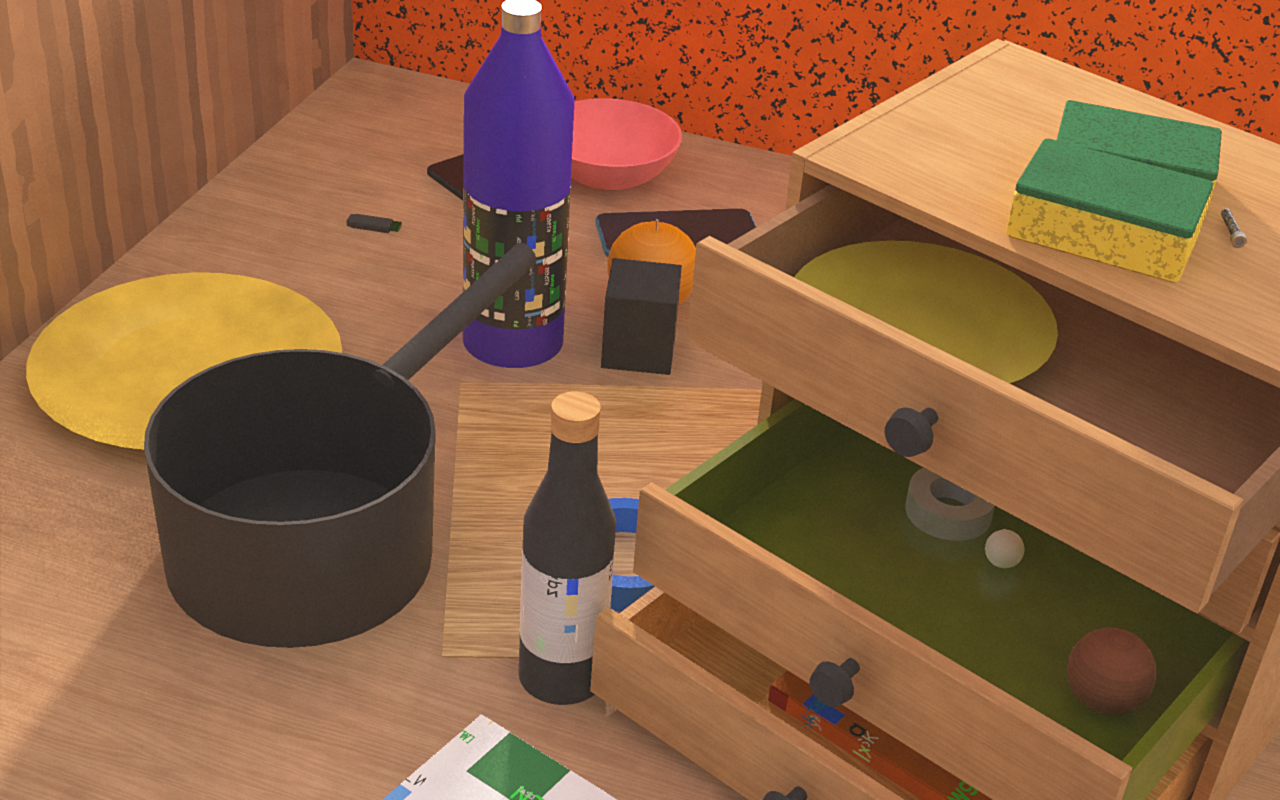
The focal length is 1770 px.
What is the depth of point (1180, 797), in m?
1.133
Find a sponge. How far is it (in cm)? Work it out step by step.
Location: (1109, 209)
Edges: (1016, 183), (1198, 233)
Span in pixels = √((1198 − 1016)² + (233 − 183)²) = 189 px
Actual span ≈ 10.6 cm
Distance from the camera = focal length × actual span ÷ span in pixels = 1770 × 10.6 ÷ 189 = 99.3 cm
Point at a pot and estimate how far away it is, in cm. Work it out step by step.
Location: (302, 468)
Edges: (323, 350), (419, 589)
Span in pixels = √((419 − 323)² + (589 − 350)²) = 258 px
Actual span ≈ 19.6 cm
Distance from the camera = focal length × actual span ÷ span in pixels = 1770 × 19.6 ÷ 258 = 134.5 cm
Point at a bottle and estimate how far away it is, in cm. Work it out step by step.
Location: (566, 559)
Edges: (522, 546), (613, 550)
Span in pixels = √((613 − 522)² + (550 − 546)²) = 91 px
Actual span ≈ 5.8 cm
Distance from the camera = focal length × actual span ÷ span in pixels = 1770 × 5.8 ÷ 91 = 112.8 cm
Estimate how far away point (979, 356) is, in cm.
108.5
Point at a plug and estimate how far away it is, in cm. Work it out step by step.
Location: (373, 223)
Edges: (347, 219), (400, 227)
Span in pixels = √((400 − 347)² + (227 − 219)²) = 54 px
Actual span ≈ 5.0 cm
Distance from the camera = focal length × actual span ÷ span in pixels = 1770 × 5.0 ÷ 54 = 163.9 cm
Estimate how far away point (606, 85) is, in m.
1.874
